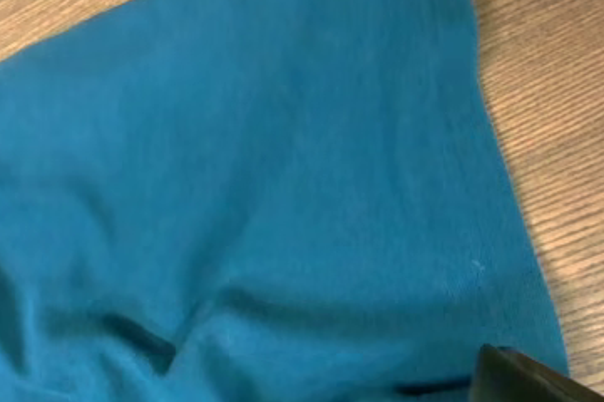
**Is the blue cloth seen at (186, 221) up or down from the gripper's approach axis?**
You'd move down.

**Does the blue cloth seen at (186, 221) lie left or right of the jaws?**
Confirmed: left.

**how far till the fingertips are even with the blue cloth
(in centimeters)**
Close to 16.8 cm.

